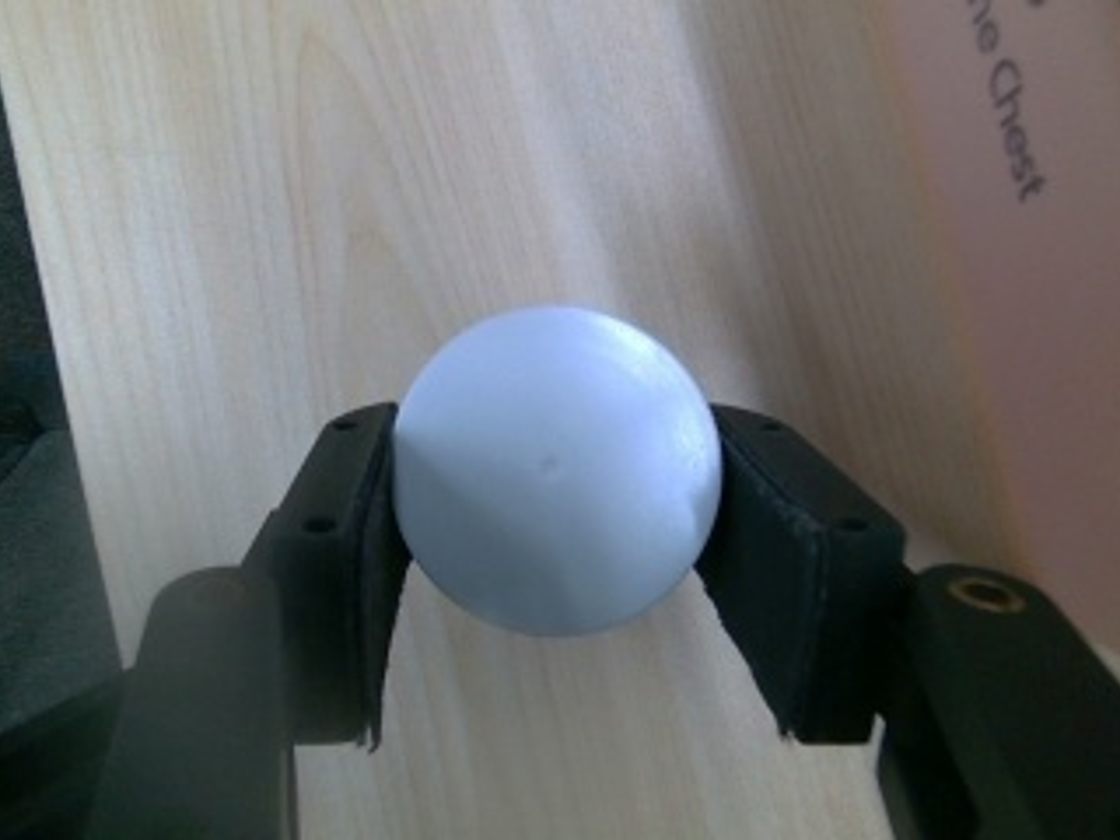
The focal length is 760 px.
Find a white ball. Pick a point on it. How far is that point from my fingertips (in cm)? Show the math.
Where the fingertips would meet: at (542, 463), depth ≈ 11.2 cm
White ball: at (558, 442), depth ≈ 8.0 cm
Forward = object depth − fingertip depth = 8.0 − 11.2 = -3.2 cm
Right of the fingertips ≈ -0.1 cm
Down from the fingertips ≈ -0.4 cm
Distance = √(forward² + right² + down²) = √((-3.2)² + (-0.1)² + (-0.4)²) = 3.2 cm
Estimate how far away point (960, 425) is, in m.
0.141
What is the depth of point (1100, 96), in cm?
9.0
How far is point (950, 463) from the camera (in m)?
0.141
